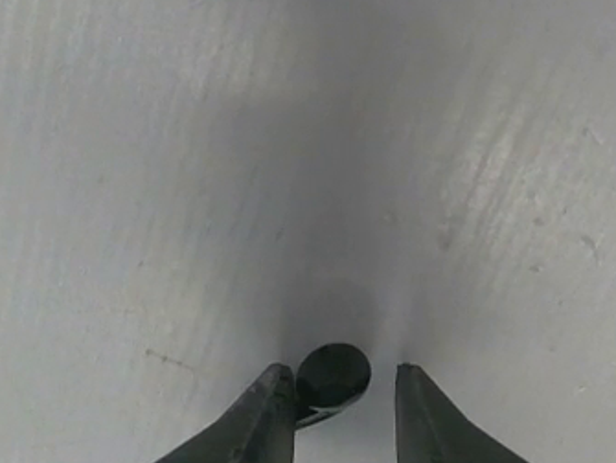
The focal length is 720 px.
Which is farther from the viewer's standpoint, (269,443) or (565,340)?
(565,340)

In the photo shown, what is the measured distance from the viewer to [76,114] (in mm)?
138

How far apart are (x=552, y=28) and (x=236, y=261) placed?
74mm

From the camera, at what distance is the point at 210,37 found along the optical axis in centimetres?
13.4

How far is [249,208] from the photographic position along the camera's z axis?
0.14 meters

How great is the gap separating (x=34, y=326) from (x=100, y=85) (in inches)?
2.05

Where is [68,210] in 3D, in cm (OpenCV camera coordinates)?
(-4.6, -0.4, 14.4)

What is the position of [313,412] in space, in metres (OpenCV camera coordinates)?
(0.001, 0.039, 0.150)

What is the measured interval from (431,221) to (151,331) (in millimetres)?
62

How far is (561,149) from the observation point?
0.447 ft

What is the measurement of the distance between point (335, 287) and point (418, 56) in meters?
0.05

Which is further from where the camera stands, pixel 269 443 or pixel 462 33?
pixel 462 33

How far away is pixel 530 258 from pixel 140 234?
7.8cm

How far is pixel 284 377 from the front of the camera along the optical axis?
0.13 metres

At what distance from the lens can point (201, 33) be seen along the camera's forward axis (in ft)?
0.44

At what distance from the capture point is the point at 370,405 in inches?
6.02

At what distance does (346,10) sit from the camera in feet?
0.43

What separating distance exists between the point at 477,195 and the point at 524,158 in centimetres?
1.1

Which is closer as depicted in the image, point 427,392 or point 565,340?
point 427,392

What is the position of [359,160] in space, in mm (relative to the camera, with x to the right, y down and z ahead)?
(10, -13, 138)

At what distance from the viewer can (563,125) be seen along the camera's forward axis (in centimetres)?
13.5
